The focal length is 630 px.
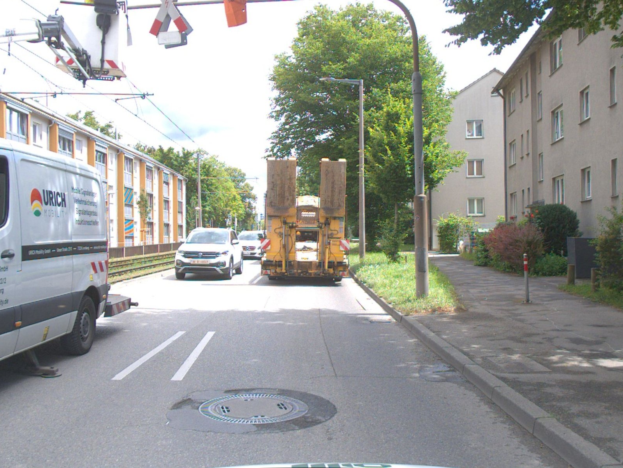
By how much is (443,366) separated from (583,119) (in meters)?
17.4

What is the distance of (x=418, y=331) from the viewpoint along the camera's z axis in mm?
9633

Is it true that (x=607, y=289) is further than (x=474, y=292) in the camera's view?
No

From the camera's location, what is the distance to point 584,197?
21.9 metres

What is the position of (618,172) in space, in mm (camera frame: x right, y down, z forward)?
(9193, -1762, 18850)

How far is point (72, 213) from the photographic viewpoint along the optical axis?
7.17m

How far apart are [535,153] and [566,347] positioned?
74.1 feet

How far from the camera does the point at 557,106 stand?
983 inches

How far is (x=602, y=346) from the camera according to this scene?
765 cm

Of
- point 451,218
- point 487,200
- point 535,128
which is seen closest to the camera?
point 535,128

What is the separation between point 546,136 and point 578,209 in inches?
204

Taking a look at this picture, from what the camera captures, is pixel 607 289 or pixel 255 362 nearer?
pixel 255 362

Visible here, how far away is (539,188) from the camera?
2888 centimetres

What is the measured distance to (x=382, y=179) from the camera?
74.4 ft

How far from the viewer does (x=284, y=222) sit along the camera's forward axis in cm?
1762

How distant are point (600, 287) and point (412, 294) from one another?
373cm

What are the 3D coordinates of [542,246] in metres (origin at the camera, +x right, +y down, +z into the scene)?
(6.94, 0.36, 18.87)

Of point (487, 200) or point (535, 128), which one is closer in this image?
point (535, 128)

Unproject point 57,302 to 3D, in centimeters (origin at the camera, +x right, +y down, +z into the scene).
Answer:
(-270, 70, 666)

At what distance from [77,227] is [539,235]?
17160 mm

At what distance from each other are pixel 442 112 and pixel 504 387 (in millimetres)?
35880

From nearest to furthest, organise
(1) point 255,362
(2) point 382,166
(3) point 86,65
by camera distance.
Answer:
(1) point 255,362 < (3) point 86,65 < (2) point 382,166

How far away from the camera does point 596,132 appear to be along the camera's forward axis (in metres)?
20.5
